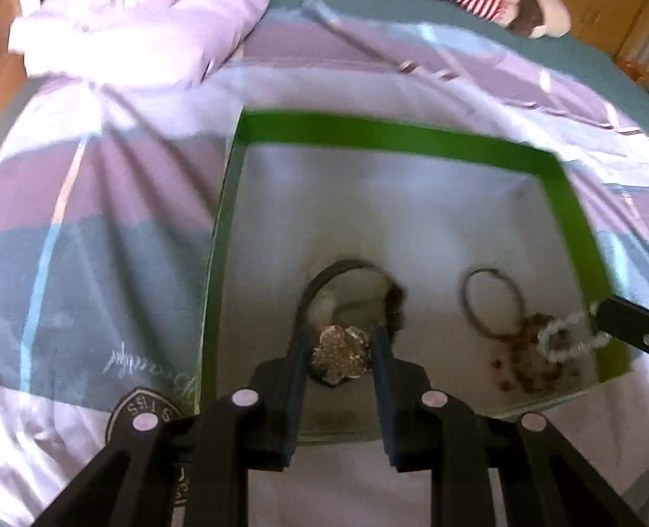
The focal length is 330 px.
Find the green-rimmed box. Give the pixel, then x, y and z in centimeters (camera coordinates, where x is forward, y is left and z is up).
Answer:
[392,134], at (23.0, -5.0, 9.6)

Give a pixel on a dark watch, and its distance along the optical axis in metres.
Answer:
[341,355], 0.120 metres

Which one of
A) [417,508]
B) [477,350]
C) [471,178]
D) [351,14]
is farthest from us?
[351,14]

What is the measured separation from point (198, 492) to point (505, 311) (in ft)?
0.840

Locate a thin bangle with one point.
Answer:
[492, 304]

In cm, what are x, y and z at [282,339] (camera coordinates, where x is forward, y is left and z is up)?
(21.5, 2.8, -5.0)

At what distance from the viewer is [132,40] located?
0.258m

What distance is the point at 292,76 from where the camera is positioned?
0.359m

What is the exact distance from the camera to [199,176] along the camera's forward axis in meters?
0.269

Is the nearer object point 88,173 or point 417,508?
point 417,508

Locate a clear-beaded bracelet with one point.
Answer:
(567,339)

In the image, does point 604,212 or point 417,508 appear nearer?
point 417,508

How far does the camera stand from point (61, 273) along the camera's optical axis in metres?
0.214

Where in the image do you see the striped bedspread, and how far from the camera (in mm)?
(70, 244), 226 mm

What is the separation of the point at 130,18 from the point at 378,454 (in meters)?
0.491

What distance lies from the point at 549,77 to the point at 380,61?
355 millimetres

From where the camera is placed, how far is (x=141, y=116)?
30.0cm

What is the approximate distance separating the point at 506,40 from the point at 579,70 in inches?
10.69

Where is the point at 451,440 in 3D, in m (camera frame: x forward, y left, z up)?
(0.061, -0.027, -0.039)

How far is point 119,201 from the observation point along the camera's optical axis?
0.247 metres

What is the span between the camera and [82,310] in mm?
203

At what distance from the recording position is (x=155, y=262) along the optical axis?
0.227m
